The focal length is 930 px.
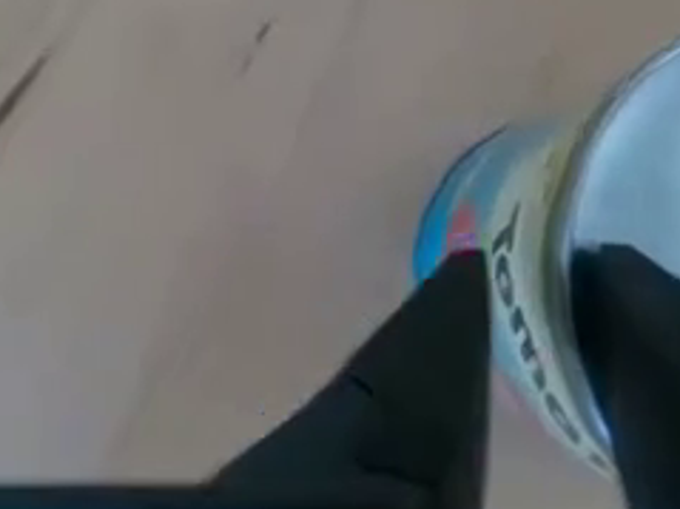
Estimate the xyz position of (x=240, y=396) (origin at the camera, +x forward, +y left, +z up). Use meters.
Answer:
(0.181, 0.018, -0.026)

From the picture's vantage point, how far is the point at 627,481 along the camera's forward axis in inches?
3.77

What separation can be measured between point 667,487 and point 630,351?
1.3 cm

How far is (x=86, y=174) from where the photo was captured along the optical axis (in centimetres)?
17.8

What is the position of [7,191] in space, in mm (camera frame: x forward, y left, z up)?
(177, 61, 12)

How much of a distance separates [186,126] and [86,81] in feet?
0.066

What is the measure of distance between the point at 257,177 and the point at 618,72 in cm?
7.8

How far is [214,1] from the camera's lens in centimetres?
17.8

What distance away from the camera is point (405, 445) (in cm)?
6.4

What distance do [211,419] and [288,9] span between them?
8.0 centimetres

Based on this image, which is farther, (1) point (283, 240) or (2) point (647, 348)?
(1) point (283, 240)

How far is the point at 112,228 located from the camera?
0.178 metres

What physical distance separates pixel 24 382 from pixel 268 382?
0.145ft

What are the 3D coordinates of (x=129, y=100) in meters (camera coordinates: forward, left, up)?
(0.178, 0.040, 0.030)

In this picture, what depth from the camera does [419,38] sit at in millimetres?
181

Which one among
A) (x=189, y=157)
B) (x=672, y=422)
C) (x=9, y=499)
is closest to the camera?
(x=9, y=499)

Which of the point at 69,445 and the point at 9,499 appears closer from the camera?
the point at 9,499

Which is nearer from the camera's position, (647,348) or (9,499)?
(9,499)

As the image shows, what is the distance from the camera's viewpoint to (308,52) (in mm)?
180

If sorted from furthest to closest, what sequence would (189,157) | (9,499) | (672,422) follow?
(189,157) > (672,422) > (9,499)

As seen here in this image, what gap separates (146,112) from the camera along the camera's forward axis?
17.8cm

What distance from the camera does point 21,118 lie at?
0.579 ft

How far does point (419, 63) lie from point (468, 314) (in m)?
0.104
